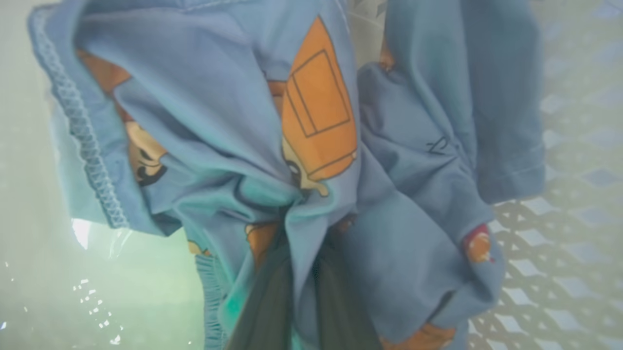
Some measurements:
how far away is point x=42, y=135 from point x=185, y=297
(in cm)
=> 10.5
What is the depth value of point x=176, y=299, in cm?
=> 12.9
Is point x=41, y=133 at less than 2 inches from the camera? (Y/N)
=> N
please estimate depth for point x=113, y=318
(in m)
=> 0.119
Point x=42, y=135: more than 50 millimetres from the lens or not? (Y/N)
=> Y
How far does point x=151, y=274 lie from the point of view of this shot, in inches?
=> 4.9
